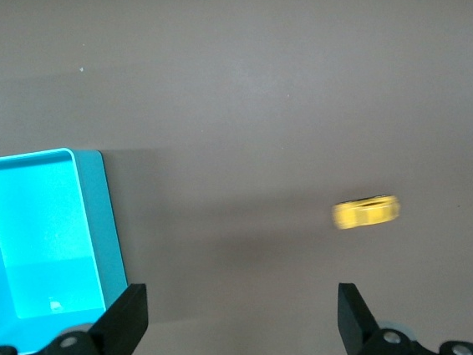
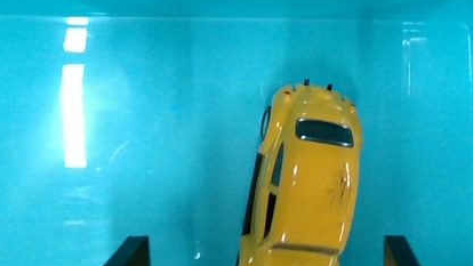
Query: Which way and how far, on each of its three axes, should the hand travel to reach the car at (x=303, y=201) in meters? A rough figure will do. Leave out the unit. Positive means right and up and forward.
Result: 0.01, 0.01, 0.02
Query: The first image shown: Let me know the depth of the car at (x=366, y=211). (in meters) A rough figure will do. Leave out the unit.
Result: 0.57
